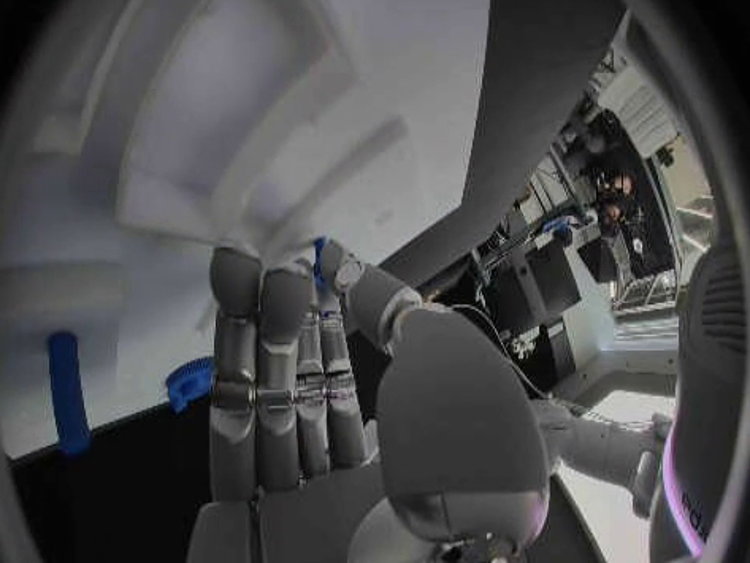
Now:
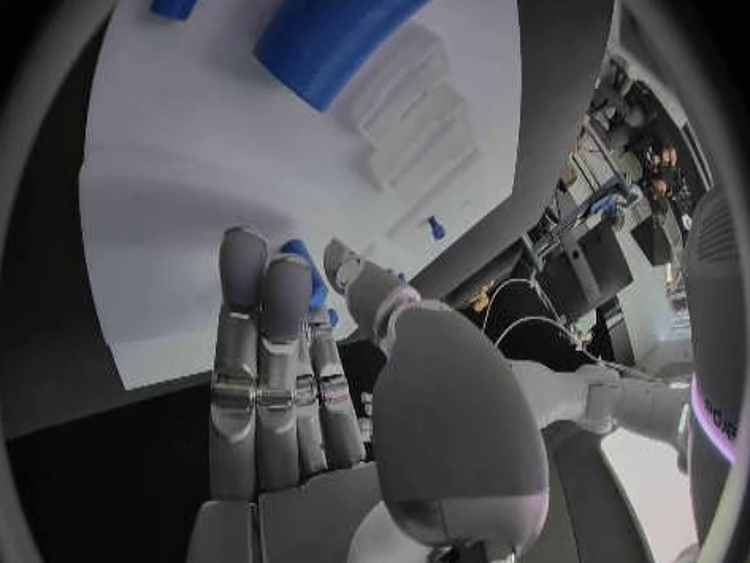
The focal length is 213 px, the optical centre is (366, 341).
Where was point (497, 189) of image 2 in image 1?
[440, 202]
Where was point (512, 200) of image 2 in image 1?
[460, 214]
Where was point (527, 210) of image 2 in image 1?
[477, 224]
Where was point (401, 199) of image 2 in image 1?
[249, 215]
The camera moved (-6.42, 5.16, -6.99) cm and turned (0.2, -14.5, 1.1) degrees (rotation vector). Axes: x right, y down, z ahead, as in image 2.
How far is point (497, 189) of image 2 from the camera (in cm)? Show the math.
Same point in image 1: (440, 202)
Lens distortion: too large to triangulate
Depth by eye ≈ 22.3 cm
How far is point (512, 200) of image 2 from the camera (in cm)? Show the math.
Same point in image 1: (460, 214)
Lens distortion: too large to triangulate
Depth by eye ≈ 28.3 cm
